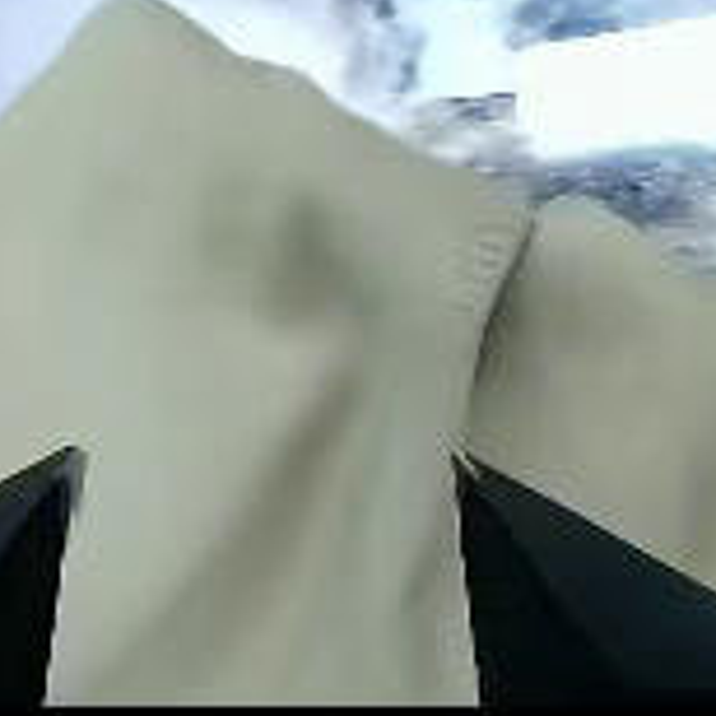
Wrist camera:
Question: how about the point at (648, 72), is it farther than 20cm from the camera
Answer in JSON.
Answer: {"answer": true}

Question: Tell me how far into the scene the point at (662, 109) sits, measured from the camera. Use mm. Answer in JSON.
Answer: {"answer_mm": 439}

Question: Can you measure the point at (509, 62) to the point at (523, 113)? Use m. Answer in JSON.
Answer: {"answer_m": 0.024}

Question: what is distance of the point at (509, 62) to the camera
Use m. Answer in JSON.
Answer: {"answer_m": 0.455}

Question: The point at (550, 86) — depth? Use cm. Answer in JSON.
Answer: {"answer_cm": 45.0}

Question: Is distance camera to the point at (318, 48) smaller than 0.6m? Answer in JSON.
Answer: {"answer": true}

